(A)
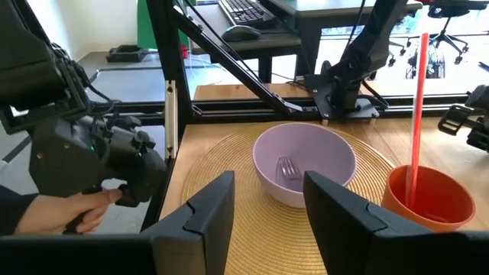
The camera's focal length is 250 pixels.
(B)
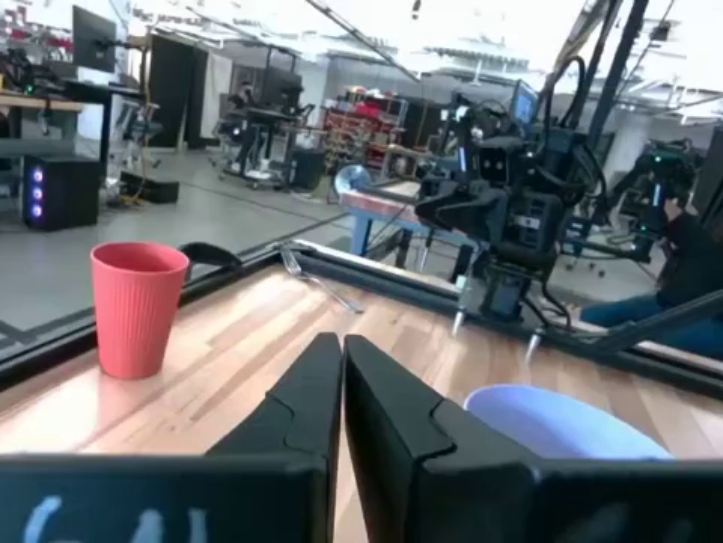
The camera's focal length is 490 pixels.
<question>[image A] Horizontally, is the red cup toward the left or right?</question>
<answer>Right</answer>
